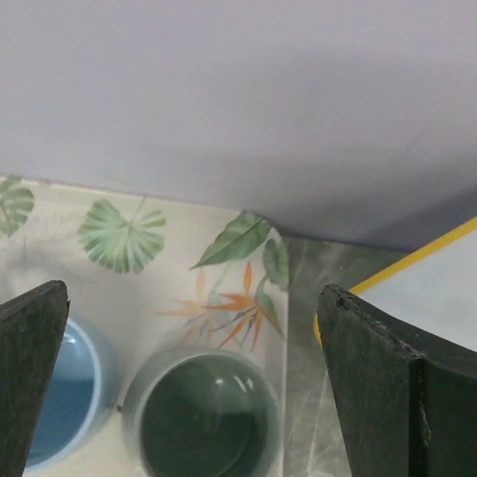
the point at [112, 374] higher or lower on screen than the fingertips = Lower.
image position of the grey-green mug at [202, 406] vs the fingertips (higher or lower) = Lower.
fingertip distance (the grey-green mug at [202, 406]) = 21.5 centimeters.
